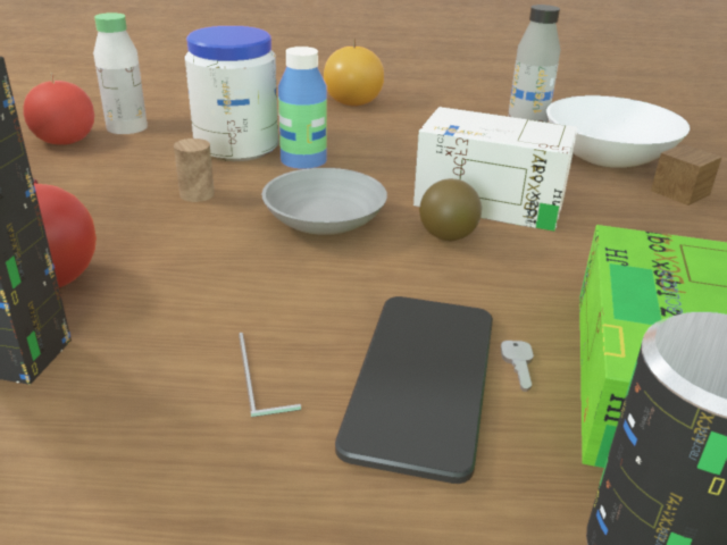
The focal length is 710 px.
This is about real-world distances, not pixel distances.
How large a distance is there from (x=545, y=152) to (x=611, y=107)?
0.885ft

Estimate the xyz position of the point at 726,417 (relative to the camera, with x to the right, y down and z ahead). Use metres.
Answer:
(0.128, 0.051, 0.249)

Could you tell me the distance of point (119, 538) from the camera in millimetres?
337

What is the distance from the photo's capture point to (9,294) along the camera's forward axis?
1.296 ft

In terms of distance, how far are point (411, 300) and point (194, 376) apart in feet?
0.520

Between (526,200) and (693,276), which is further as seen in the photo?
(526,200)

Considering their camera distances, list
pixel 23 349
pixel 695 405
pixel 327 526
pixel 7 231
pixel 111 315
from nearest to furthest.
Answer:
pixel 695 405 < pixel 327 526 < pixel 7 231 < pixel 23 349 < pixel 111 315

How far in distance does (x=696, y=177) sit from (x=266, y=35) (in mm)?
428

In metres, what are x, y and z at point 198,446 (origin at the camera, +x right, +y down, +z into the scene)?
(-0.091, 0.096, 0.388)

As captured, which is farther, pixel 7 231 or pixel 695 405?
pixel 7 231

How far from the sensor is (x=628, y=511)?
0.297 meters

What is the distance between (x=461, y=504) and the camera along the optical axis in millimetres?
359

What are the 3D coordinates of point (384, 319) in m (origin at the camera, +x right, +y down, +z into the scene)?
(0.014, 0.032, 0.480)

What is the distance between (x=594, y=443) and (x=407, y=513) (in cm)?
10.7

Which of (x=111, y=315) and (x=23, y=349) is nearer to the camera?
(x=23, y=349)

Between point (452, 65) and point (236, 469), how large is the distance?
80.7cm

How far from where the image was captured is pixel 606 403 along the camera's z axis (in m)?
0.360

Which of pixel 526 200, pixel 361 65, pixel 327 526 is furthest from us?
pixel 361 65

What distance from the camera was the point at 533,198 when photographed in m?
0.602

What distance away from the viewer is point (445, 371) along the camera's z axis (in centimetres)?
43.5

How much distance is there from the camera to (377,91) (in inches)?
33.65

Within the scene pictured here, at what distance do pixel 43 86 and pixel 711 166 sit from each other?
2.142 ft

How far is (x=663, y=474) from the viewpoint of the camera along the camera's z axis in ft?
0.902
